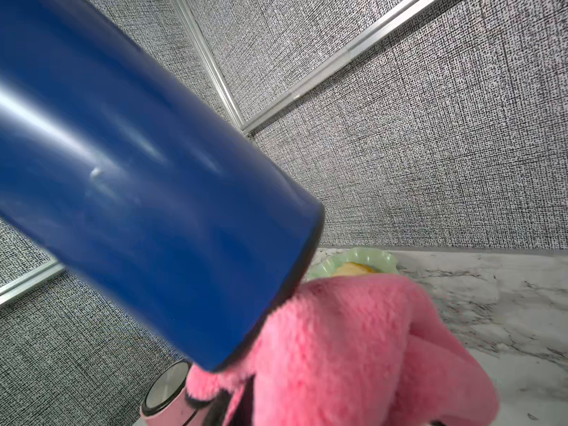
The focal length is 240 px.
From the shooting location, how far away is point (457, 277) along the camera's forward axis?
48.2 centimetres

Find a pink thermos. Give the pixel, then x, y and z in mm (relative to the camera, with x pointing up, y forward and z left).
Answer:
(169, 394), at (-178, 259, 120)

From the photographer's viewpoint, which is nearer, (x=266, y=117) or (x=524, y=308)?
(x=524, y=308)

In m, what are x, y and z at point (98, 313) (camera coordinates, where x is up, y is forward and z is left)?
(-0.229, 0.603, 0.454)

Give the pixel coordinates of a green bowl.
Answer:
[357,260]

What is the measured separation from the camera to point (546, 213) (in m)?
0.41

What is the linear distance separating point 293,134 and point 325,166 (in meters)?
0.14

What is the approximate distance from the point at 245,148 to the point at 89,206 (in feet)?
0.14

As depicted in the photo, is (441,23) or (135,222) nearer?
(135,222)

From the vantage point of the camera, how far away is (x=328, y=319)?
0.200 ft

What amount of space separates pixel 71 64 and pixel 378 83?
0.57 meters

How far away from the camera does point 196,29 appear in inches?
30.34

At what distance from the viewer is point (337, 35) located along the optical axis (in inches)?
19.87

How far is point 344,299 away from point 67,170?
0.08m

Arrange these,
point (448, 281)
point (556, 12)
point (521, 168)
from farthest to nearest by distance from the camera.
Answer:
point (448, 281), point (521, 168), point (556, 12)

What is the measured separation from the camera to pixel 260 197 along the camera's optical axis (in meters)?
0.07

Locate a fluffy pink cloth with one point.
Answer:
(346, 350)

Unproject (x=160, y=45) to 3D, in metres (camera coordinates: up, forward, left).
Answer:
(0.468, 0.713, 0.368)

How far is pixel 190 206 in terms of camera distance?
0.209ft

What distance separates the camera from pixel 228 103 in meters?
0.82
